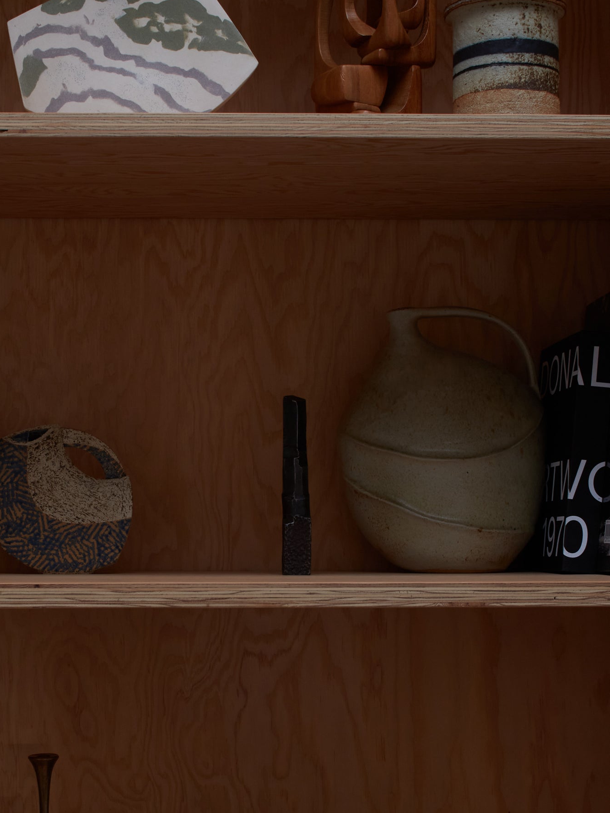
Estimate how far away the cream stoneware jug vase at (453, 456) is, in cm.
124.2
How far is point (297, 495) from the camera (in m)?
1.185
